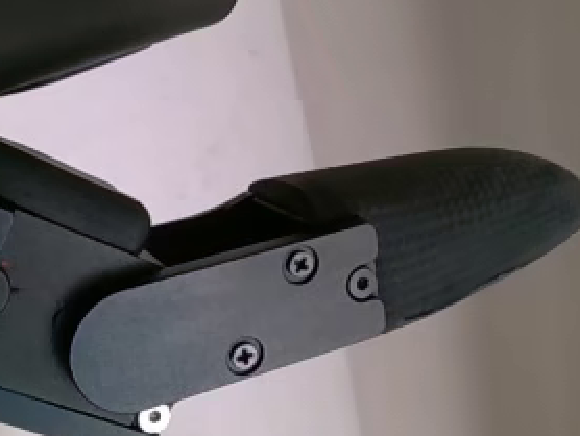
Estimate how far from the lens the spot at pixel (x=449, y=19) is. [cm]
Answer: ~51.0 centimetres
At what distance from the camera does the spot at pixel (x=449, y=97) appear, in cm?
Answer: ~52.8 centimetres
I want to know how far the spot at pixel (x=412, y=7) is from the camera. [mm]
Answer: ~516 millimetres
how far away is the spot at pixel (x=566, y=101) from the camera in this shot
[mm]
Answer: ~499 millimetres
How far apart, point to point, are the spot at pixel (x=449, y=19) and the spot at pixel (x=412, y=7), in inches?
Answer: ~1.0 inches
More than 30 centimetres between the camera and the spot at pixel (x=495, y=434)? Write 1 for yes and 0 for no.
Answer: 1
